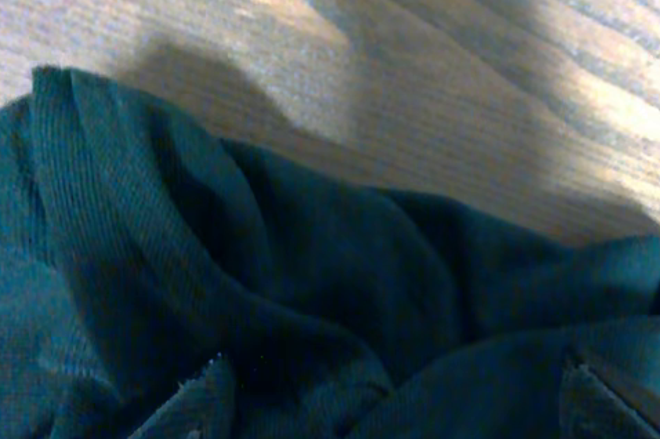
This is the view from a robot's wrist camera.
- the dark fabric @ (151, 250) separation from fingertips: 5.4cm.
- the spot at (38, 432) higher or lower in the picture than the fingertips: Lower.
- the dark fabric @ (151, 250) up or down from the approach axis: Up.
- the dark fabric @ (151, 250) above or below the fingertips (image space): Above.
